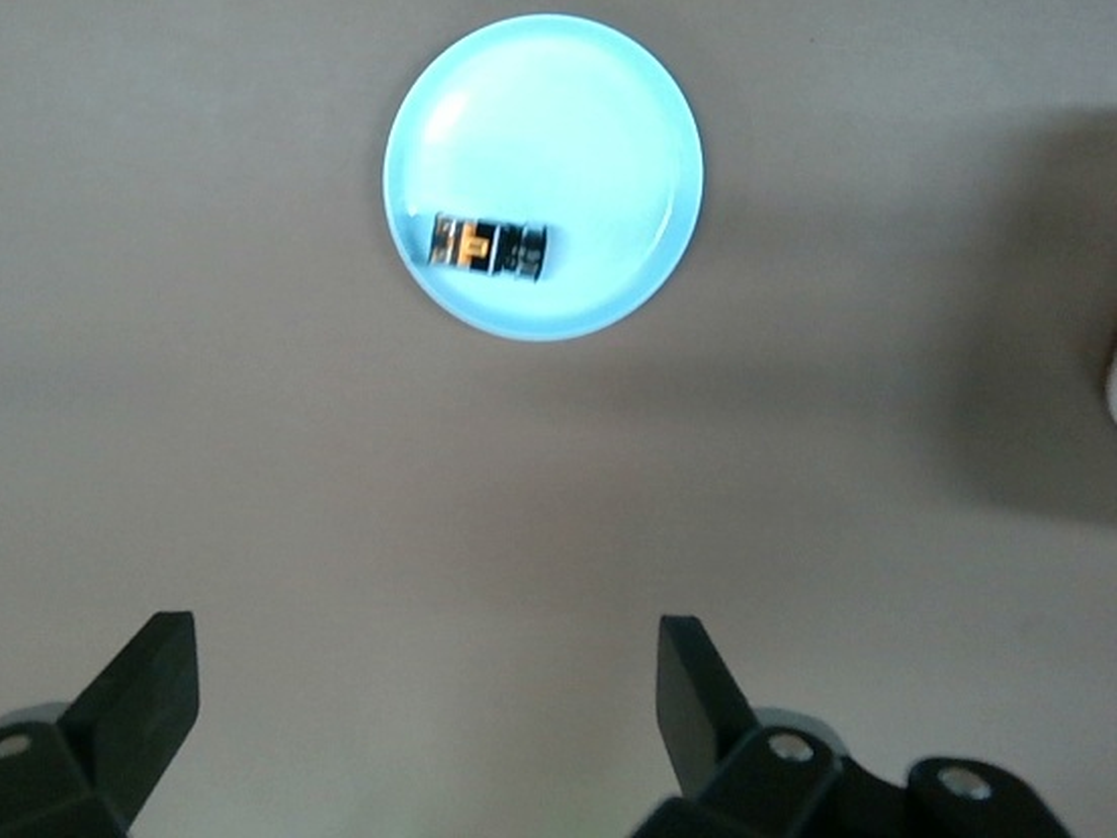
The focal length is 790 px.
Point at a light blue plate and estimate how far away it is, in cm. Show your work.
Location: (547, 120)
Endpoints: (543, 15), (543, 339)
Size in pixels = 339 − 15 = 324 px
Physical size ≈ 18.6 cm
Distance from the camera = focal length × physical size / size in pixels = 790 × 18.6 / 324 = 45.4 cm
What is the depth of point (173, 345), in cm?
51.1
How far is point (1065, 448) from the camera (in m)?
0.50
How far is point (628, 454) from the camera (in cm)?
51.7
